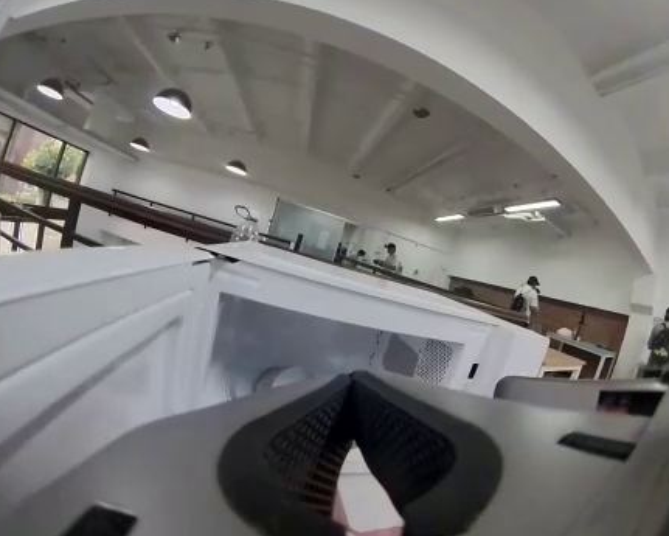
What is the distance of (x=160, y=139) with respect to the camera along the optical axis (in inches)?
163.97

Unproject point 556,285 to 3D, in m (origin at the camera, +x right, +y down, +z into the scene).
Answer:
(4.449, 0.378, 3.631)

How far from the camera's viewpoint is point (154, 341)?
11.0 centimetres

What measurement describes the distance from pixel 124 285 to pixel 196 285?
77 millimetres

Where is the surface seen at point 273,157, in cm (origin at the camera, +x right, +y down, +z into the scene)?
(-133.2, -240.6, 475.0)

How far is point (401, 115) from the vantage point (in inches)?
118.32

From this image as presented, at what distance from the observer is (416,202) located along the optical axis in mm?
5347

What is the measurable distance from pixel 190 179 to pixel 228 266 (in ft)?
18.257

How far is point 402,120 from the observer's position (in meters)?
3.093

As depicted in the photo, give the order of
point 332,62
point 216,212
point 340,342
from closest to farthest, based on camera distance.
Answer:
point 340,342 → point 332,62 → point 216,212

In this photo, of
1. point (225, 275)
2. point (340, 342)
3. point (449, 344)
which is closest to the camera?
point (225, 275)

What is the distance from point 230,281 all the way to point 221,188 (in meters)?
5.252

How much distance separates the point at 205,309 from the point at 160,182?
19.208ft

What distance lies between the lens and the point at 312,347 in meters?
0.478

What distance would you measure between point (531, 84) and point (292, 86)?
310.5cm

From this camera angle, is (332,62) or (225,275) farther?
(332,62)

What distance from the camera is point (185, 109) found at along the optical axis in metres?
2.134

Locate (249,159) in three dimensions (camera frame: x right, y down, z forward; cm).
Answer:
(-186.4, -235.4, 465.3)

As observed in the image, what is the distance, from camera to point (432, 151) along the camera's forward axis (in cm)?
361.5

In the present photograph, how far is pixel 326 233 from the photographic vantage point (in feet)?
16.516

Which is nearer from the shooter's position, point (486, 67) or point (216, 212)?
point (486, 67)

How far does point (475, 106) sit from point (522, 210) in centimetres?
365.6
